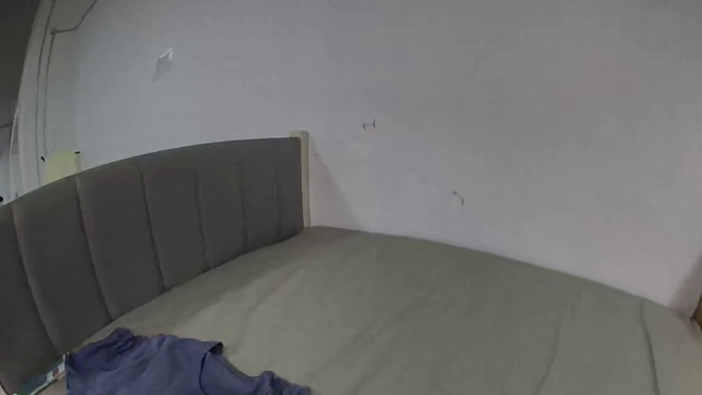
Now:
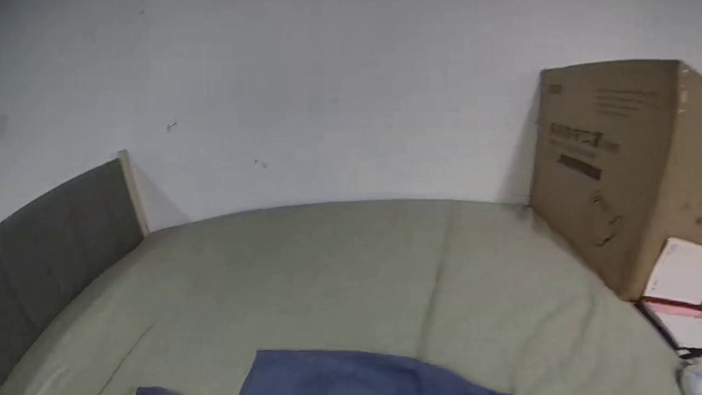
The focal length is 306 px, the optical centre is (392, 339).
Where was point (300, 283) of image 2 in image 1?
[535, 359]
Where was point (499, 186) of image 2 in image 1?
[674, 291]
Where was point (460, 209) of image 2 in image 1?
[644, 308]
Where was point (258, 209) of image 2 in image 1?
[442, 242]
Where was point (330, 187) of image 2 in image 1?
[523, 245]
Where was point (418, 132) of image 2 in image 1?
[621, 217]
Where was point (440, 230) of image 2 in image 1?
[638, 332]
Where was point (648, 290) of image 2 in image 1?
out of view
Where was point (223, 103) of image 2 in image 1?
[433, 120]
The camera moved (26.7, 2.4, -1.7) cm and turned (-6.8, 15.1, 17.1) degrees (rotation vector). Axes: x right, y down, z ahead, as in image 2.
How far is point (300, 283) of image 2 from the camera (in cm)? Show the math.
Same point in image 1: (535, 359)
Lens distortion: too large to triangulate
Depth by eye ≈ 53.7 cm
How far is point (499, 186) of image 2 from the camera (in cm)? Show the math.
Same point in image 1: (674, 291)
Lens distortion: too large to triangulate
Depth by eye ≈ 92.6 cm
